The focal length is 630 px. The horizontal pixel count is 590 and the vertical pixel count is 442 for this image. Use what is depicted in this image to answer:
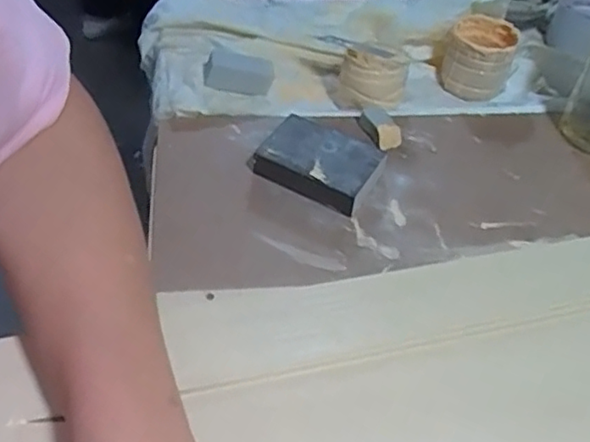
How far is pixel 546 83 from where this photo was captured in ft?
2.288

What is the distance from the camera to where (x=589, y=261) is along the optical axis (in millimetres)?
399

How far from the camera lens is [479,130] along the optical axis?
639mm

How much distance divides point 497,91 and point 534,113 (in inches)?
1.90

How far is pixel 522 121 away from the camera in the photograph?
0.656 m

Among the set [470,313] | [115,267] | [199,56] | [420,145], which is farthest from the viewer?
[199,56]

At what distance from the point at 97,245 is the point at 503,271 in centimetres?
24.2

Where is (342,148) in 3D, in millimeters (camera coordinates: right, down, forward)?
(43, -64, 563)

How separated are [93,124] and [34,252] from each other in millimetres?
86

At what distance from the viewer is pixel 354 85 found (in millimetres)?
642

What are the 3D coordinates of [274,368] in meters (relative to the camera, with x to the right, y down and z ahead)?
(-0.011, 0.079, 0.336)

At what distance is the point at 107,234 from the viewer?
1.038 feet

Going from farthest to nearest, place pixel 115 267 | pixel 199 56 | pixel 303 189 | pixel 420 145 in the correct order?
pixel 199 56
pixel 420 145
pixel 303 189
pixel 115 267

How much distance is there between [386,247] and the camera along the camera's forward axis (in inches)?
20.67

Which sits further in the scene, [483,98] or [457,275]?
[483,98]

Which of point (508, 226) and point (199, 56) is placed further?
point (199, 56)

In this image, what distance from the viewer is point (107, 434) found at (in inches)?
9.85

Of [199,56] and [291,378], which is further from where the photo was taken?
[199,56]

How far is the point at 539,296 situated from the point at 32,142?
300 millimetres

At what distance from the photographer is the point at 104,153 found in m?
0.344

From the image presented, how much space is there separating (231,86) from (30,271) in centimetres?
39.9

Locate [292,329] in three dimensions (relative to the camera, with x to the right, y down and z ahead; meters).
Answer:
(-0.001, 0.062, 0.358)

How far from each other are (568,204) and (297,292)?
0.308m
